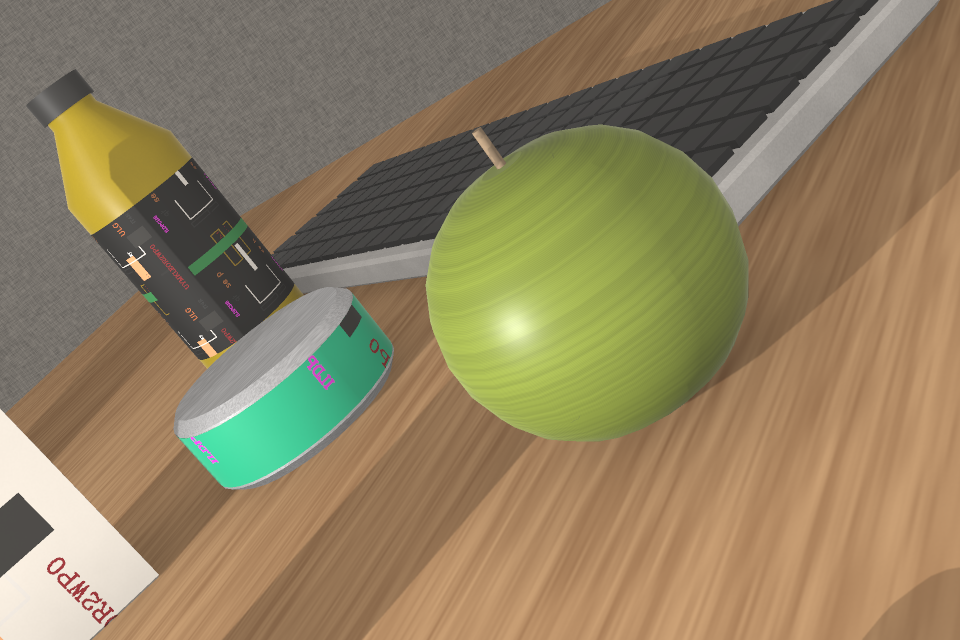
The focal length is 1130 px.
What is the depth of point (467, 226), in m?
0.253
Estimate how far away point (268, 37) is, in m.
3.534
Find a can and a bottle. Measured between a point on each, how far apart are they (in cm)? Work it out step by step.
Can: pixel (285, 389), depth ~ 39.5 cm
Bottle: pixel (162, 220), depth ~ 54.8 cm
Offset across the image ~ 11.2 cm
Depth offset = 54.8 - 39.5 = 15.3 cm
Total distance = sqrt(offset across the image**2 + depth offset**2) = sqrt(11.2**2 + 15.3**2) = 19.0 cm
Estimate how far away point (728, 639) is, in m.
0.197
